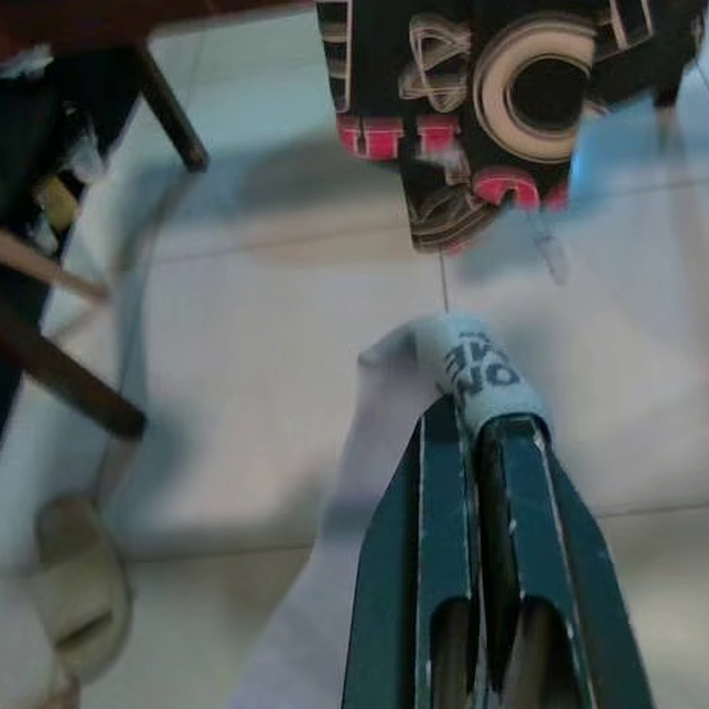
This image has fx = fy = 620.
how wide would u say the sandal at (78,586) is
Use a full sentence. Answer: The sandal at (78,586) has a width of 118 mm.
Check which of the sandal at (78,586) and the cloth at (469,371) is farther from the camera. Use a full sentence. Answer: For the sandal at (78,586) versus the cloth at (469,371), the deeper object is the sandal.
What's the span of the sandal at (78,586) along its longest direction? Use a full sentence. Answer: The longest side of the sandal at (78,586) is approximately 256 mm.
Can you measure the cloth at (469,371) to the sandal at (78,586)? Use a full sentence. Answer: The estimated distance from the sandal at (78,586) to the cloth at (469,371) is 920 mm.
